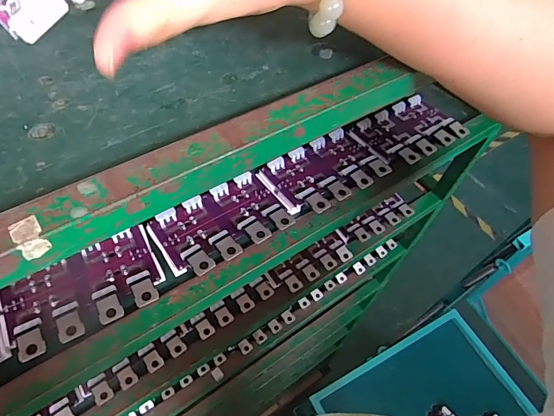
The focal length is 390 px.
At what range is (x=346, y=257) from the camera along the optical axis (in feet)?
1.528

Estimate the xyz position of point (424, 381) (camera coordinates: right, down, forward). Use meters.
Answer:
(0.405, 0.478, 1.095)

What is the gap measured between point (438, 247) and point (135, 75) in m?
1.789

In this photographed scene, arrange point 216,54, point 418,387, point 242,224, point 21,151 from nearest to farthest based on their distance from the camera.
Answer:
point 21,151, point 216,54, point 242,224, point 418,387

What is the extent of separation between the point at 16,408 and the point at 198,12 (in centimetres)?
25.1

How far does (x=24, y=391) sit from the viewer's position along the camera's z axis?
24.0cm

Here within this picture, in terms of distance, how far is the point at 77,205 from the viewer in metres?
0.158

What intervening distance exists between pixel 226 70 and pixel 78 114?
0.278ft

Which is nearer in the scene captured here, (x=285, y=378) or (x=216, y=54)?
(x=216, y=54)

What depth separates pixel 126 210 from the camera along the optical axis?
167 mm

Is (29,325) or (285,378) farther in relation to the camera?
(285,378)

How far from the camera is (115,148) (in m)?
0.189

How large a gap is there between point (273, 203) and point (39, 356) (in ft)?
0.651

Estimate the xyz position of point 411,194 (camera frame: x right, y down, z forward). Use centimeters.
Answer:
(19.0, -1.9, 56.1)

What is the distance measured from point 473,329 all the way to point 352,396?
1.453ft

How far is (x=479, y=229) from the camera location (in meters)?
1.851

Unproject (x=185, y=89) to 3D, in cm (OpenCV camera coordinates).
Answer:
(-5.1, -6.6, 21.9)

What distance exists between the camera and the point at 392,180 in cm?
37.1

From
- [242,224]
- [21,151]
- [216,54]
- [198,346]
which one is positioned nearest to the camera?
[21,151]

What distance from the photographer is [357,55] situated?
0.246 m

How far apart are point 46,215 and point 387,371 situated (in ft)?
3.674

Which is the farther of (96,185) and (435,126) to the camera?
(435,126)

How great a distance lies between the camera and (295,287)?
438 mm
